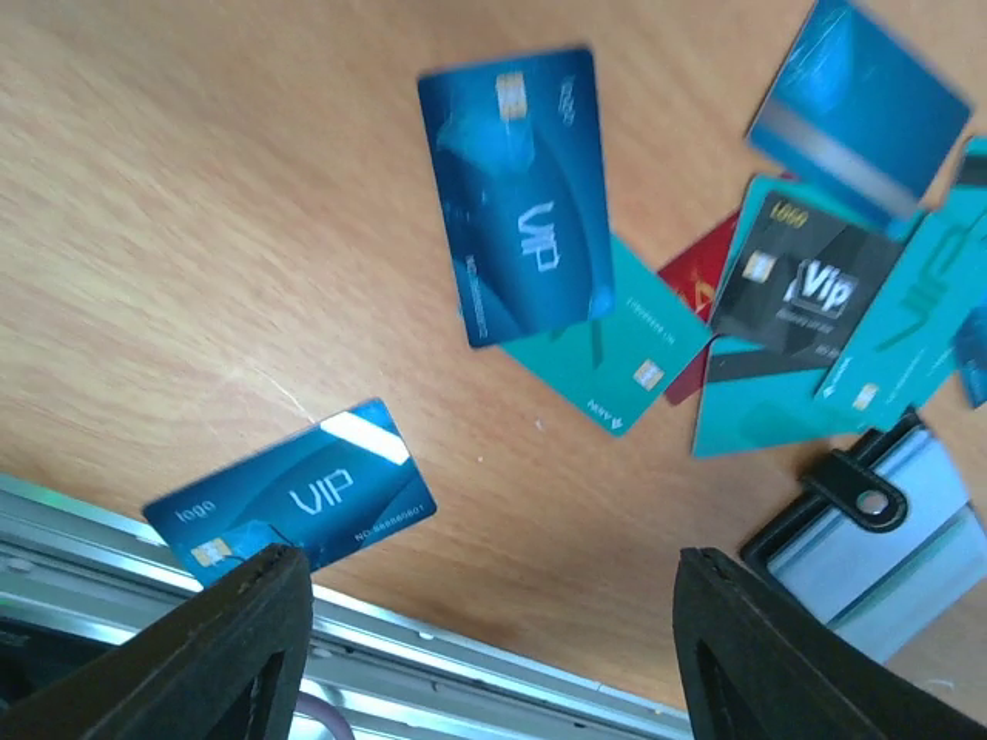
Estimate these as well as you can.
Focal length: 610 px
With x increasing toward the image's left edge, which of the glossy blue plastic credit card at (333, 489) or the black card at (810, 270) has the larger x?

The glossy blue plastic credit card

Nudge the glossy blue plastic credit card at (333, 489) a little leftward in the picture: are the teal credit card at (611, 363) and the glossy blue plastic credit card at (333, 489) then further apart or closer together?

Further apart

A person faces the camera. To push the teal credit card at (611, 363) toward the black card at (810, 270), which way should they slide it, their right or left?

Left

